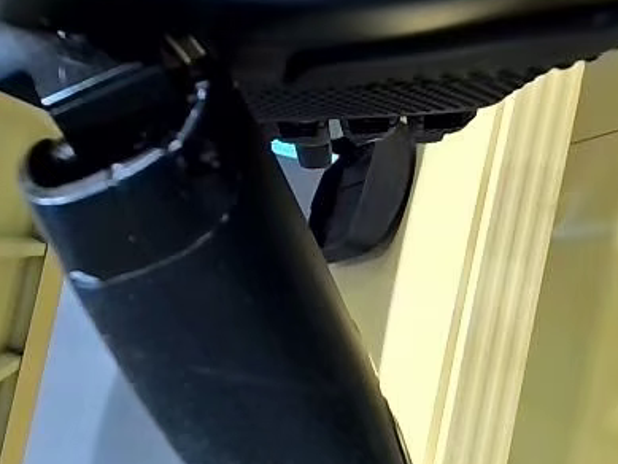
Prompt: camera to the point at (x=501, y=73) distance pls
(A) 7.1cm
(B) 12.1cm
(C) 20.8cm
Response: (A) 7.1cm

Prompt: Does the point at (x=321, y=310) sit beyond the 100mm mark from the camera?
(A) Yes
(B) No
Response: (B) No

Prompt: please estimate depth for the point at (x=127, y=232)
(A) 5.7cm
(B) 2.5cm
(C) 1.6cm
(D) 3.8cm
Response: (A) 5.7cm

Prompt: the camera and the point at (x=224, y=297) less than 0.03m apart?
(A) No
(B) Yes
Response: (A) No

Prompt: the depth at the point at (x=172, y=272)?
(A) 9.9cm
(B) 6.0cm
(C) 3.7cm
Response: (B) 6.0cm

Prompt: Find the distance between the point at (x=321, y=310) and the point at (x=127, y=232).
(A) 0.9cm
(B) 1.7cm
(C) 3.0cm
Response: (C) 3.0cm

